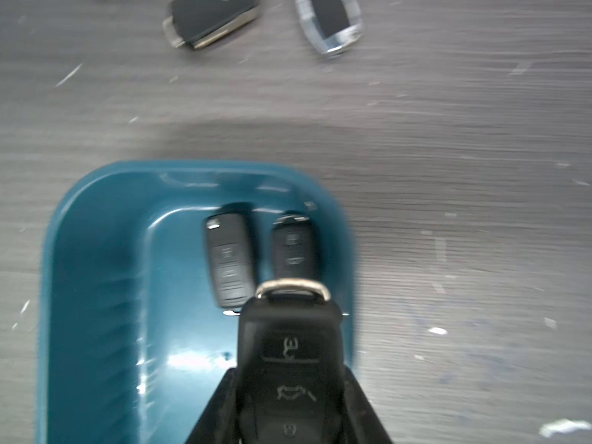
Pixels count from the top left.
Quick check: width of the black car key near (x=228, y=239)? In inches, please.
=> 1.1
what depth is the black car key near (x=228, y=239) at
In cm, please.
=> 16.8
